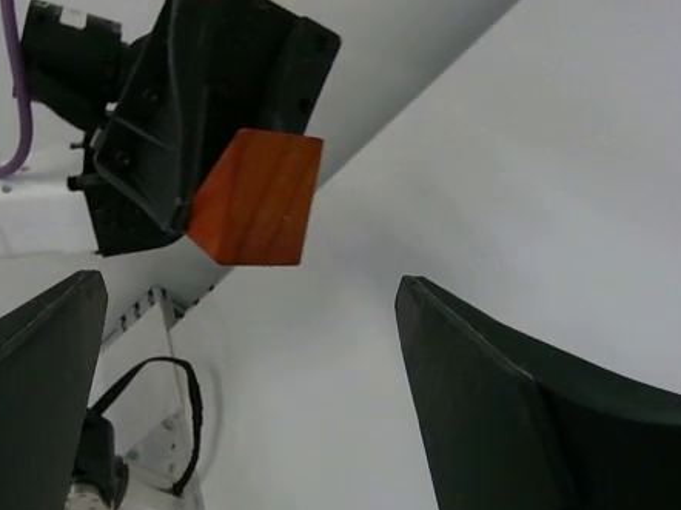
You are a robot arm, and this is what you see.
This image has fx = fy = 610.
### Tell me how much farther the gripper must advance to line up with the reddish-brown block near (251, 205). (in centimetres)
Still 3.8 cm.

